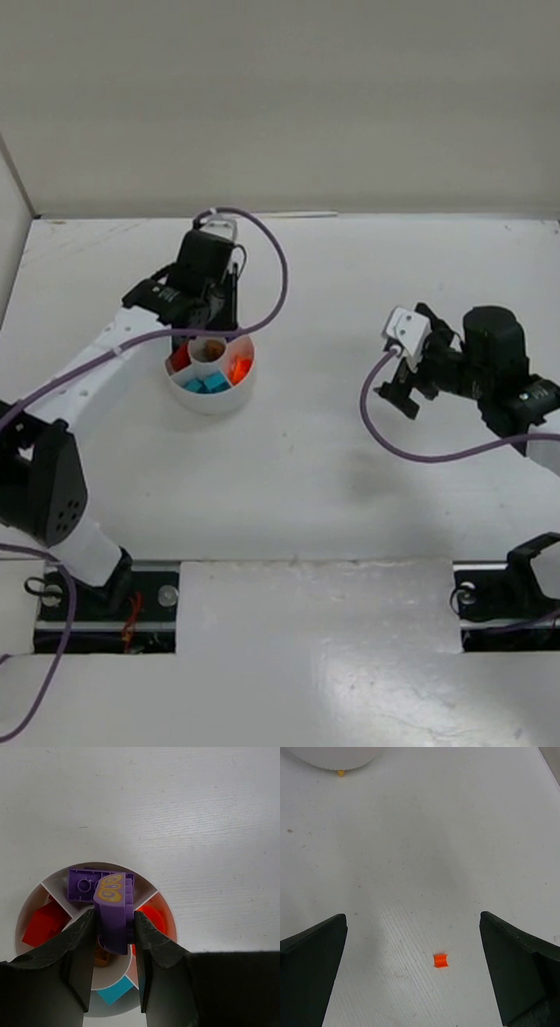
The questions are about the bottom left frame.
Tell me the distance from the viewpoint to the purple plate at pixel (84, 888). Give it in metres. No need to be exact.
0.20 m
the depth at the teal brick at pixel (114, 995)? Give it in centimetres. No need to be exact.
21 cm
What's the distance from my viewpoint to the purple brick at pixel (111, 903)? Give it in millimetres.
127 mm
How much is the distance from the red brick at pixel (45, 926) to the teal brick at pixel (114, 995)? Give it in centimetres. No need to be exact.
9 cm
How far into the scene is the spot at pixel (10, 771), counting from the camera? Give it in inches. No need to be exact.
10 in
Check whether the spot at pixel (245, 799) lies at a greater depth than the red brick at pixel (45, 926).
Yes
